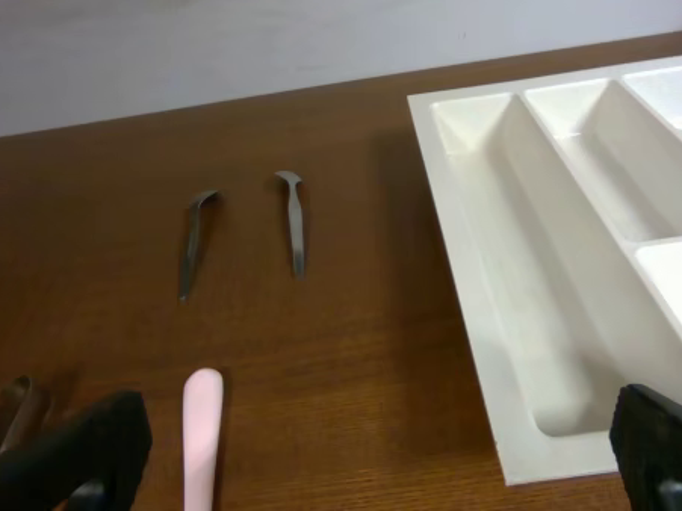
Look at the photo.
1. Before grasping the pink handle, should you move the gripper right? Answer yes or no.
No
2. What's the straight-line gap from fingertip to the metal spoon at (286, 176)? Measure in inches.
14.3 inches
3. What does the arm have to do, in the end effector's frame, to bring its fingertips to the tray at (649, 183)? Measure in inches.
Right: 7.6 inches, then down: 1.9 inches, then forward: 10.6 inches
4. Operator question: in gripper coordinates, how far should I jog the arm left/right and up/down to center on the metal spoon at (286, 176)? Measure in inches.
Left: 3.4 inches, then down: 2.7 inches
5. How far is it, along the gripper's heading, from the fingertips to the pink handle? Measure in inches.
5.4 inches
